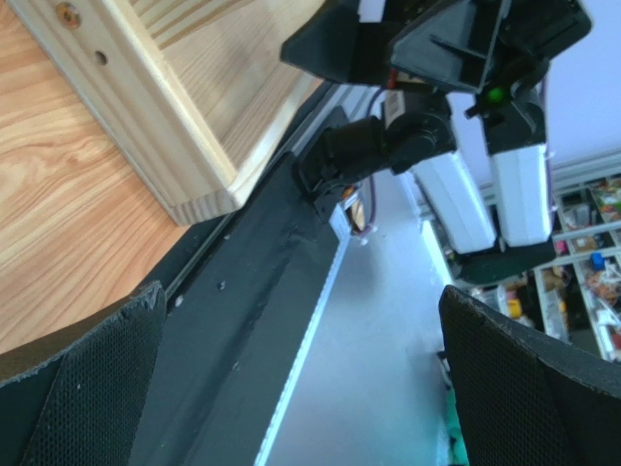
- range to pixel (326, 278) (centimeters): 46.5
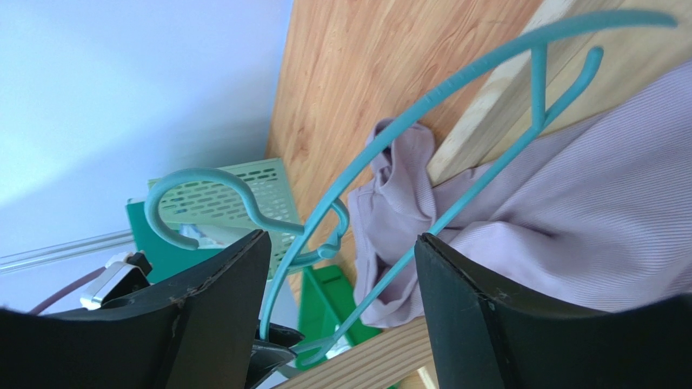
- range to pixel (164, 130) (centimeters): 70.7
